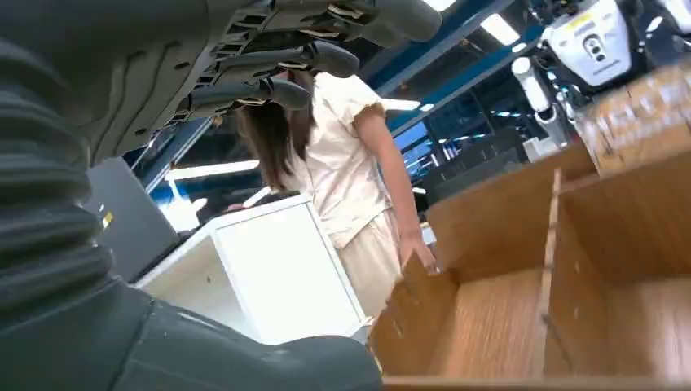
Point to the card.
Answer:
(644, 114)

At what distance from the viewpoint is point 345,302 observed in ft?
1.94
